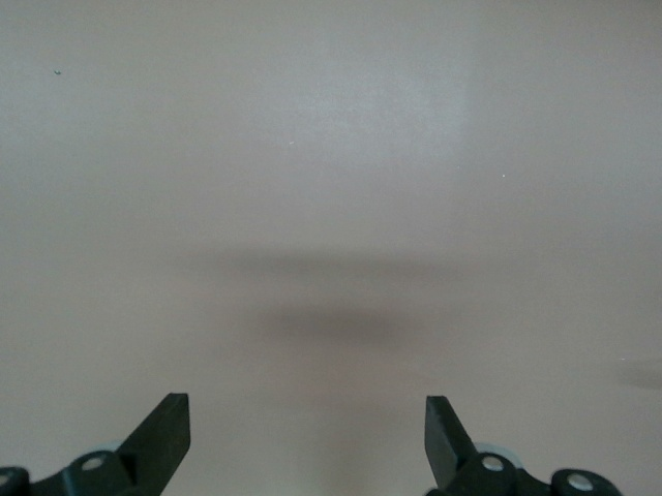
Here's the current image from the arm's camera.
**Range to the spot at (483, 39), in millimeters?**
481

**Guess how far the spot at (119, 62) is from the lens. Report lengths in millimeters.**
504

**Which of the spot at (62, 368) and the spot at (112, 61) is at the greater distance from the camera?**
spot at (62, 368)

